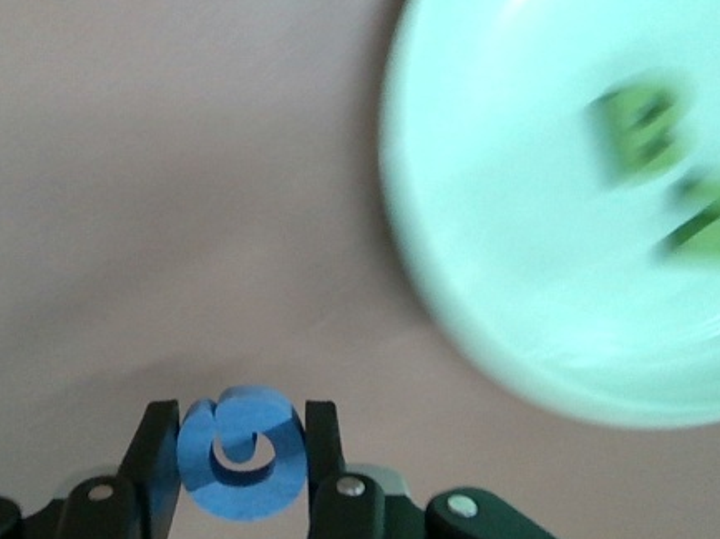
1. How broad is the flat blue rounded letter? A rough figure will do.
3 cm
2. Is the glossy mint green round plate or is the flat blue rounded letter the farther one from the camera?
the glossy mint green round plate
